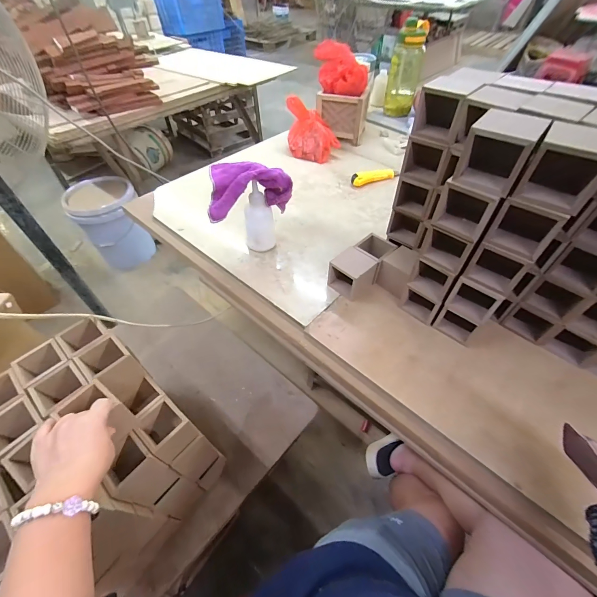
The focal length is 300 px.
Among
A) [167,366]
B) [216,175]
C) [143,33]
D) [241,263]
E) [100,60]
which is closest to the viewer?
[216,175]

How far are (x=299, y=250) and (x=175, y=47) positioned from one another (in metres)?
2.031

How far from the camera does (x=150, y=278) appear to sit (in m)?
1.611

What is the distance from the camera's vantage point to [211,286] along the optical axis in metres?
0.617

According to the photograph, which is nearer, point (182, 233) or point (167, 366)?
point (182, 233)

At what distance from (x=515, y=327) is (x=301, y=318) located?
35.8cm

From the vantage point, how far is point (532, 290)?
1.475 ft

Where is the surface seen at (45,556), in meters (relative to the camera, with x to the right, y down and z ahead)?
(-0.205, 0.209, 0.244)

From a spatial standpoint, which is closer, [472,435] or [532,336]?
[472,435]

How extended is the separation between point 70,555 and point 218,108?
110.01 inches

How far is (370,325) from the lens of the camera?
50.6 centimetres

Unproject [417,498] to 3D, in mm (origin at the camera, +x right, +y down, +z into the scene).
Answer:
(233, 392, 592)

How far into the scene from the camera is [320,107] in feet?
2.962

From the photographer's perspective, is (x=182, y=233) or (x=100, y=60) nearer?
(x=182, y=233)

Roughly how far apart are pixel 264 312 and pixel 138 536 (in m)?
0.385

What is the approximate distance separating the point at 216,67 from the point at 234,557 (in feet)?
7.383

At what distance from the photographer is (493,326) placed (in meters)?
0.505

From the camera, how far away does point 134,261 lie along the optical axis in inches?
63.31

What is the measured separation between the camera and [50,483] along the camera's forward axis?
27.7 centimetres

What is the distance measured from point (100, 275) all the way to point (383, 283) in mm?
1579

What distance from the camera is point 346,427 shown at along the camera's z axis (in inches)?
42.30

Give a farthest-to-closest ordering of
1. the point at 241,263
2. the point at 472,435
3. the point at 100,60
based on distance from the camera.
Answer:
the point at 100,60 > the point at 241,263 > the point at 472,435

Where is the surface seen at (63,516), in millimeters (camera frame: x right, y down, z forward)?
(-204, 189, 262)
